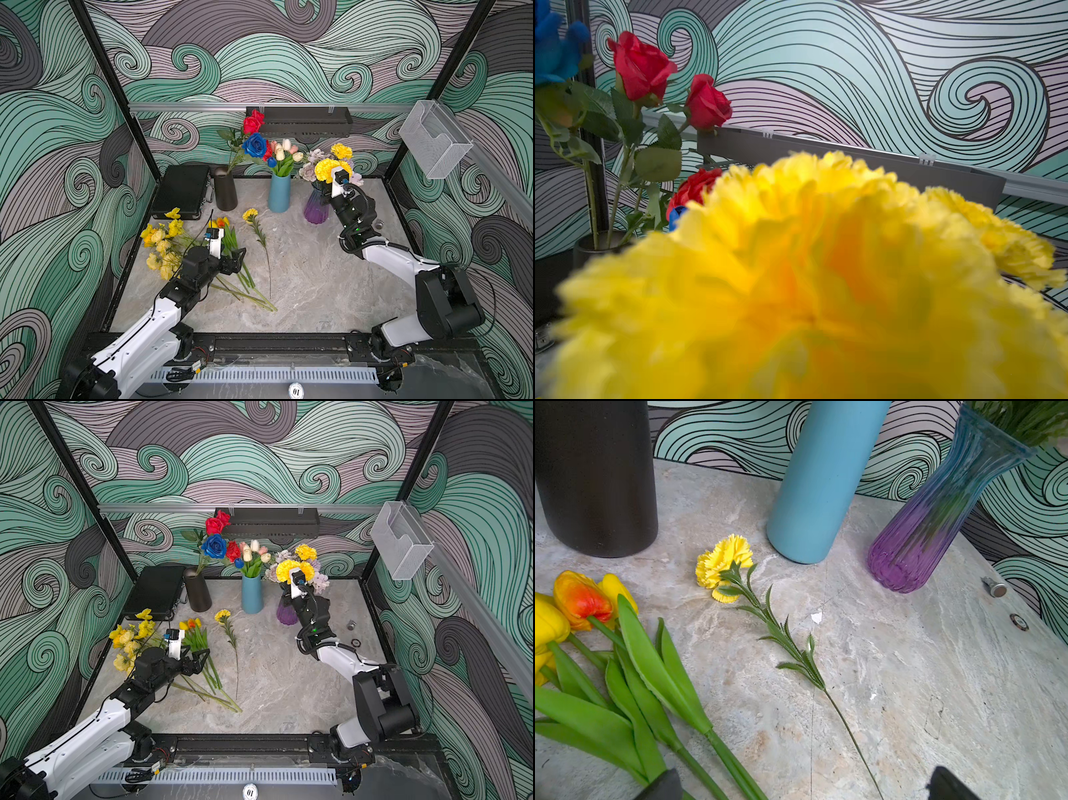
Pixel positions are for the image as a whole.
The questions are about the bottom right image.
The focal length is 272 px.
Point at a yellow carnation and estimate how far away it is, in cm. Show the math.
Position in the image: (724, 561)
Endpoints: (711, 592), (736, 535)
Size in pixels = √((736 − 711)² + (592 − 535)²) = 62 px
True size ≈ 6.8 cm
Distance = focal length × true size ÷ size in pixels = 272 × 6.8 ÷ 62 = 29.8 cm
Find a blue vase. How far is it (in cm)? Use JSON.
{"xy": [825, 468], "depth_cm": 30.7}
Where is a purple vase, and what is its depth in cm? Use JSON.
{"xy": [916, 543], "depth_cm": 39.6}
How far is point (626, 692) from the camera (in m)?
0.201
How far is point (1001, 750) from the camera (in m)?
0.335
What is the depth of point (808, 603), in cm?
36.3
